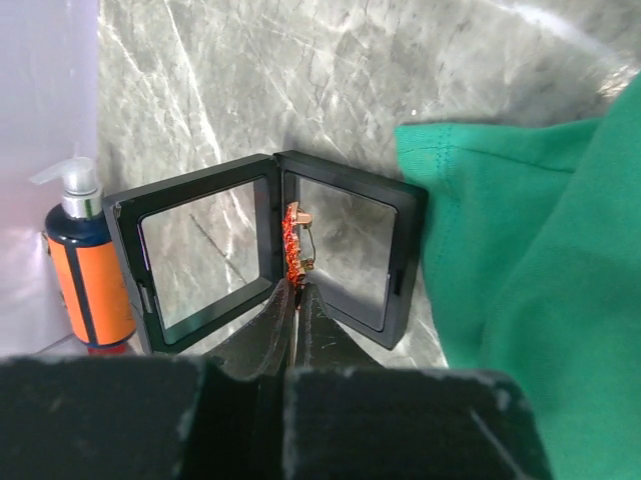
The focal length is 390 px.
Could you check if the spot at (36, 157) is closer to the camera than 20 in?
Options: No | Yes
Yes
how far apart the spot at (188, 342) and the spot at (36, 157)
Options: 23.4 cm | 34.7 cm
23.4 cm
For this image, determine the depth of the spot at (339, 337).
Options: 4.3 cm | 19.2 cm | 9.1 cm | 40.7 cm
9.1 cm
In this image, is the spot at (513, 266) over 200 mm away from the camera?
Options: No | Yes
No
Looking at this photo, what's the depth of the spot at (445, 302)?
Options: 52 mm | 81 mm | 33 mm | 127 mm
127 mm
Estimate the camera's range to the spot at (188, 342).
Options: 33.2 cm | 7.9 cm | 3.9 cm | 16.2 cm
16.2 cm
